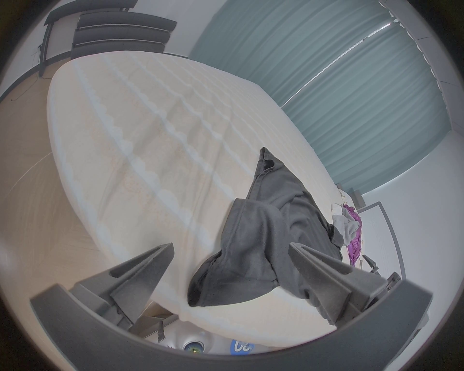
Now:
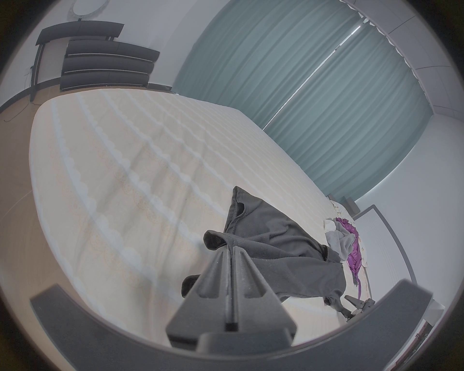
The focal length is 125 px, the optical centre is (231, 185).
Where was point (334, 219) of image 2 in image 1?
[341, 205]
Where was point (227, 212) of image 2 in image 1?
[254, 171]
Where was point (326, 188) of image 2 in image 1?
[336, 176]
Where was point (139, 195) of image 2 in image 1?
[176, 143]
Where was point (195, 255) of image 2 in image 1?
[226, 206]
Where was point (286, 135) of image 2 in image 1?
[303, 117]
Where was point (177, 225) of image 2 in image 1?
[212, 175]
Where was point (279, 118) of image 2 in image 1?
[298, 98]
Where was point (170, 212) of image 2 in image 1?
[205, 162]
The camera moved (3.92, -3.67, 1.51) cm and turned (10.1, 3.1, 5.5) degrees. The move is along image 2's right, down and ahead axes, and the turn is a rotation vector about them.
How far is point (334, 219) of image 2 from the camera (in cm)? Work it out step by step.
In image 1: (341, 205)
Lens distortion: too large to triangulate
Depth by eye ≈ 61.0 cm
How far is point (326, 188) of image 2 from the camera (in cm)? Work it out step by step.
In image 1: (336, 176)
Lens distortion: too large to triangulate
Depth by eye ≈ 151.5 cm
